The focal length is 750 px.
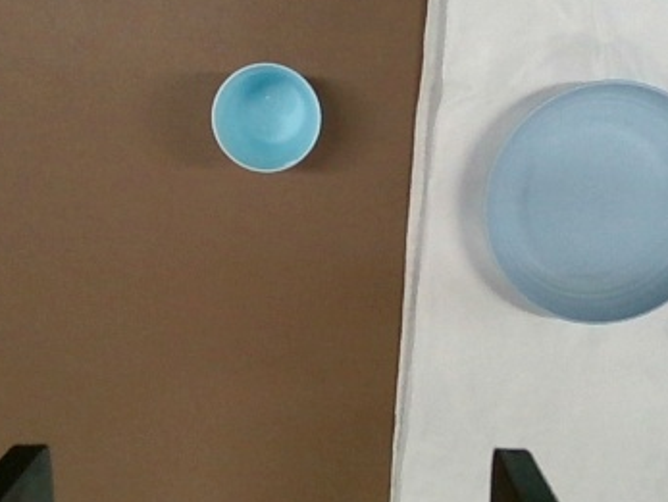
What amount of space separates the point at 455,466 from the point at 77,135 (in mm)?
428

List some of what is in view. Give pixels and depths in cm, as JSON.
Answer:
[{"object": "blue plate", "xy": [609, 199], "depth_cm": 61.3}]

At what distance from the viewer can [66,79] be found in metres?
0.585

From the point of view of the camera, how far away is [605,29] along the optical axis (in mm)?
588

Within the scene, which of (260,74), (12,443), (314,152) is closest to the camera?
(260,74)

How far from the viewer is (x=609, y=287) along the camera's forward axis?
0.628 m

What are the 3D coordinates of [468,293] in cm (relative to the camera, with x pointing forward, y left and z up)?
(63.4, -11.3, -3.5)

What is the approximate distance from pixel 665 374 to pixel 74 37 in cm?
57.0

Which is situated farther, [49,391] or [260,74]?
[49,391]

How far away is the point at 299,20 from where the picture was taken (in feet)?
1.908

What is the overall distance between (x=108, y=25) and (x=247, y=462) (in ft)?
1.269

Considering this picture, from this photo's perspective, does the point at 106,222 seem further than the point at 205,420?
No

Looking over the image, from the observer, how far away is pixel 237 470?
2.176 feet

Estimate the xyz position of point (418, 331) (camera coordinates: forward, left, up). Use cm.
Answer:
(64.0, -7.1, -6.8)

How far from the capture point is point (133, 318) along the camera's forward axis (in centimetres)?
63.0

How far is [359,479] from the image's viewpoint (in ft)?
2.196

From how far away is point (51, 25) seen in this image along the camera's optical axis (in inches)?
22.64

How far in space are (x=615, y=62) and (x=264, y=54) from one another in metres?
0.281
